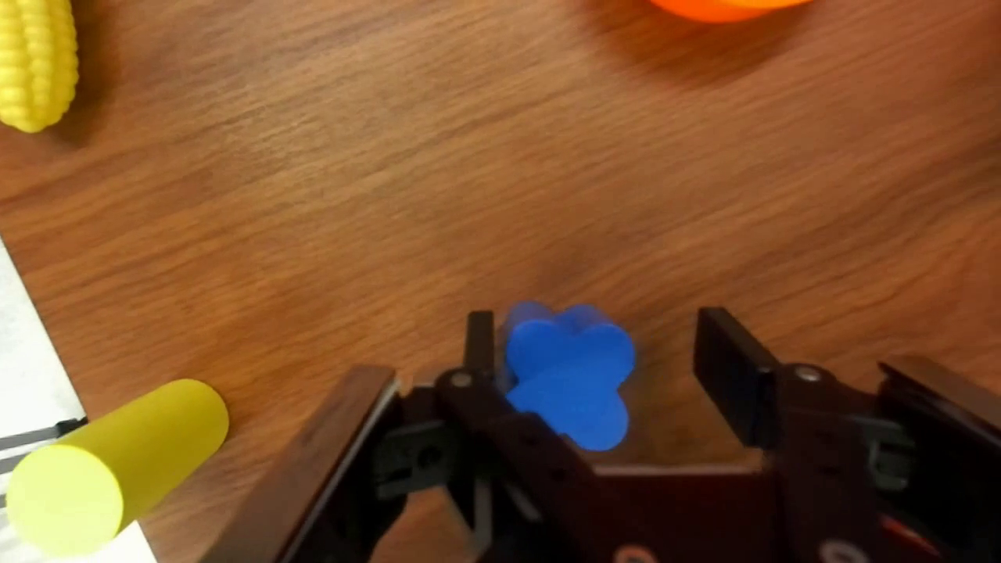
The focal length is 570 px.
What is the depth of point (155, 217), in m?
0.19
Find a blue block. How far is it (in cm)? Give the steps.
Pixel: (568, 349)
Edge pixels: (511, 373), (625, 379)
Size in the image = √((625 − 511)² + (379 − 373)²) = 114 px
Actual size ≈ 3.1 cm
Distance = focal length × actual size / size in the image = 570 × 3.1 / 114 = 15.5 cm
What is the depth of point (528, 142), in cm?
18.8
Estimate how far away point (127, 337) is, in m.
0.20
